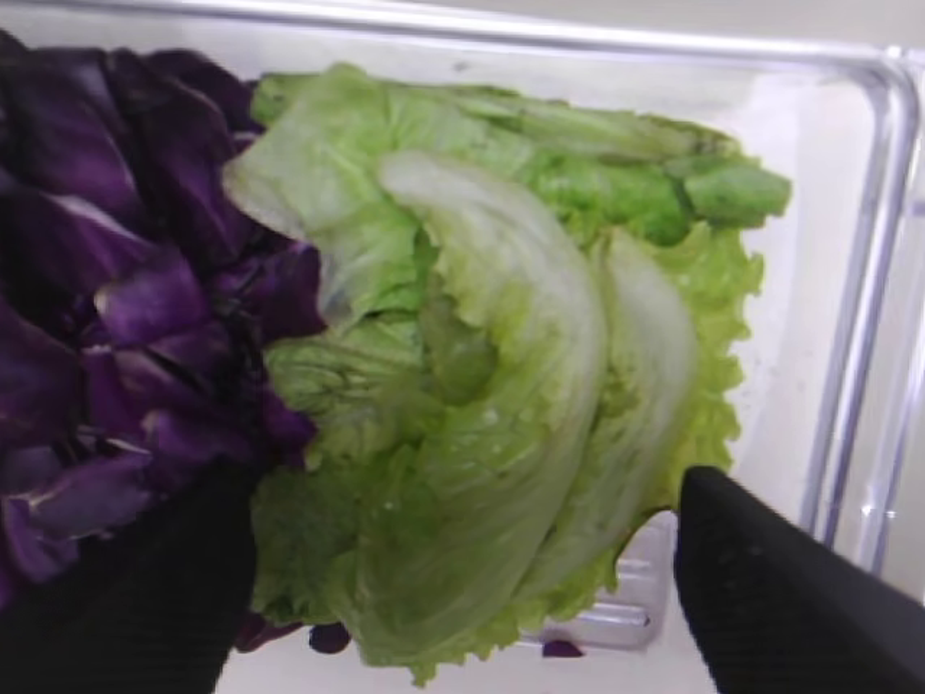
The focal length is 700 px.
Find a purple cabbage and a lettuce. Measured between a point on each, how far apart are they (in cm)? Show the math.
Purple cabbage: at (117, 289), depth ≈ 13.0 cm
Lettuce: at (477, 420), depth ≈ 12.5 cm
Offset across the image ≈ 7.0 cm
Depth offset = 13.0 − 12.5 = 0.5 cm
Total distance = √(offset across the image² + depth offset²) = √(7.0² + 0.5²) = 7.0 cm
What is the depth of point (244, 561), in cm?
11.5
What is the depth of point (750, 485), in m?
0.159
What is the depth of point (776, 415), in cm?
15.5
